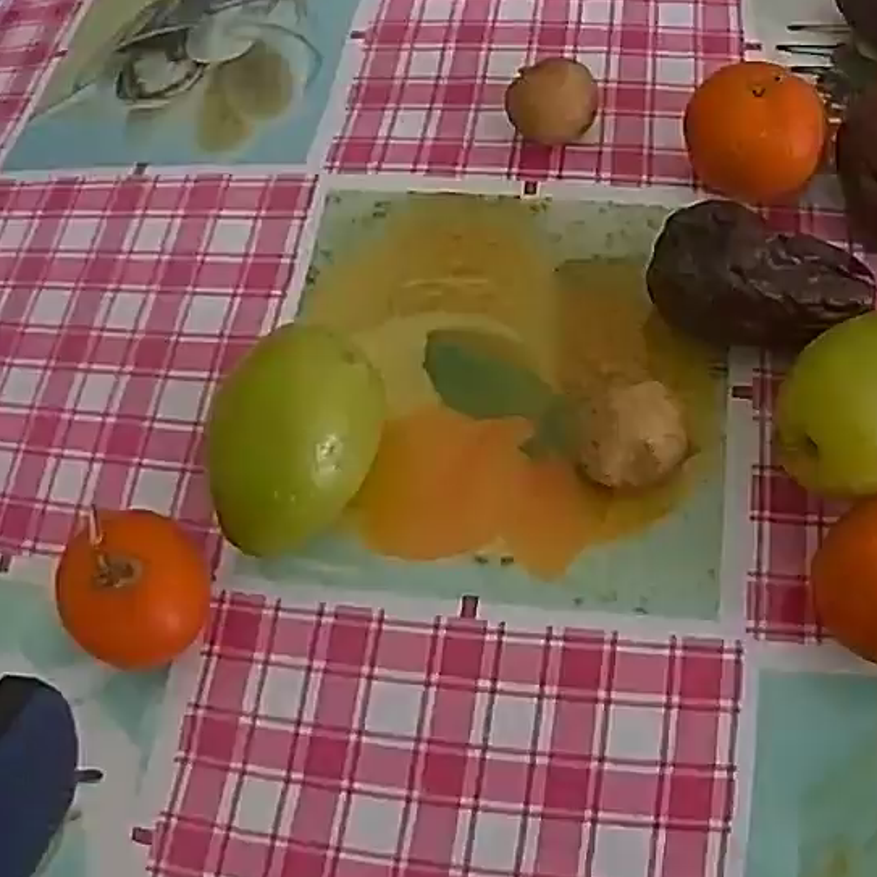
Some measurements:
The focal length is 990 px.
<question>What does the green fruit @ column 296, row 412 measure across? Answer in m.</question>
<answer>0.038 m.</answer>
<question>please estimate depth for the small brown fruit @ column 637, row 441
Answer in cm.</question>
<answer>21.2 cm.</answer>
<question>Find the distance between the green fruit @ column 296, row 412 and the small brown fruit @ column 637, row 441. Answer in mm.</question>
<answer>73 mm.</answer>
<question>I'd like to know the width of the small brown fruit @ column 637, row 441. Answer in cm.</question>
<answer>2.5 cm.</answer>
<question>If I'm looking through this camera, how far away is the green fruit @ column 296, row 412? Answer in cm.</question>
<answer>21.0 cm.</answer>
